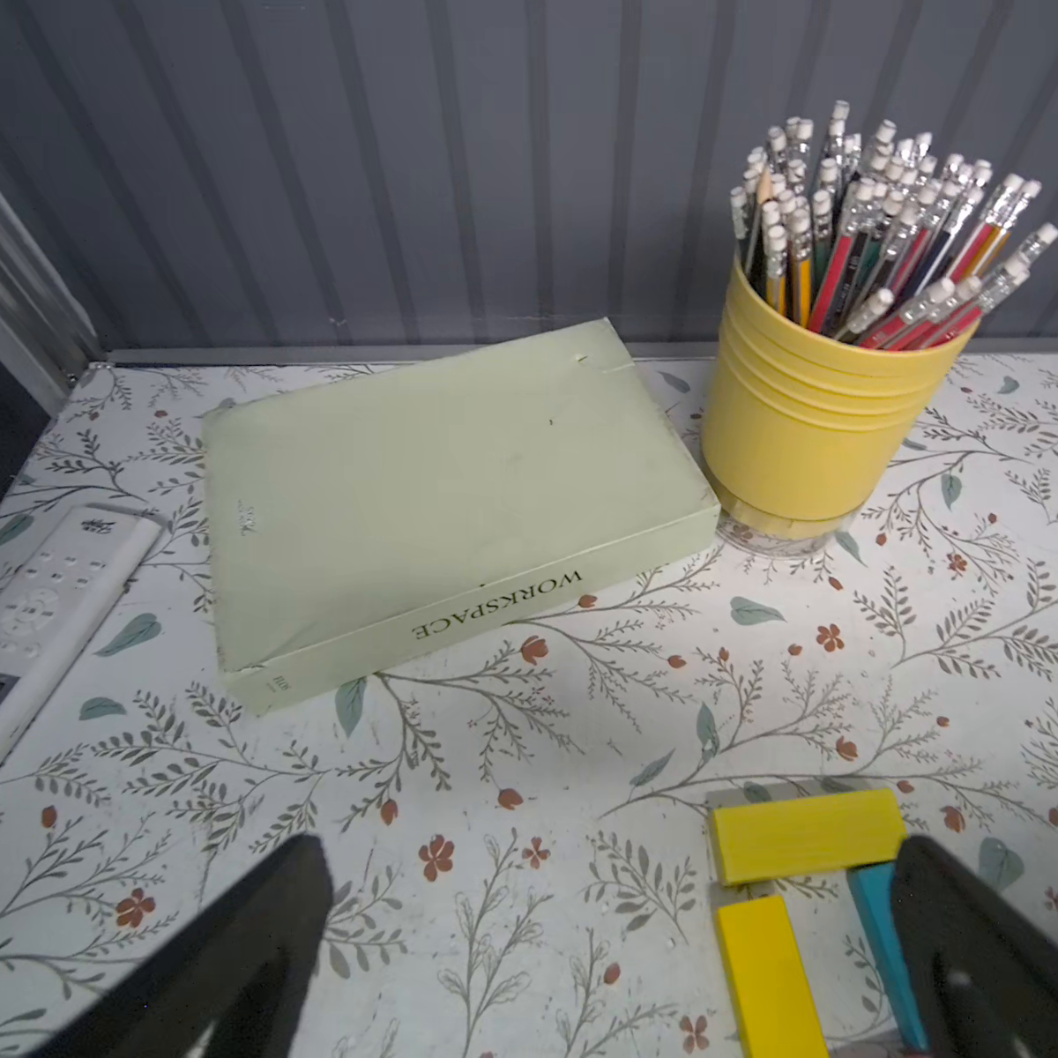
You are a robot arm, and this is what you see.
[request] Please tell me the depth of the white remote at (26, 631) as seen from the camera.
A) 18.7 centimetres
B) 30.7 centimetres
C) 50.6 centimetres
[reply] B
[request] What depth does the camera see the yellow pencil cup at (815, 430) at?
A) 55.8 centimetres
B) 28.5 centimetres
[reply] B
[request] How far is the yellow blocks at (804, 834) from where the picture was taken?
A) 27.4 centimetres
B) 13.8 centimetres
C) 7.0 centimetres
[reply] A
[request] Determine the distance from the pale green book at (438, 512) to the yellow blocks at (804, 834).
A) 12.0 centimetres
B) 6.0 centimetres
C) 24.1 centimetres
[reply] C
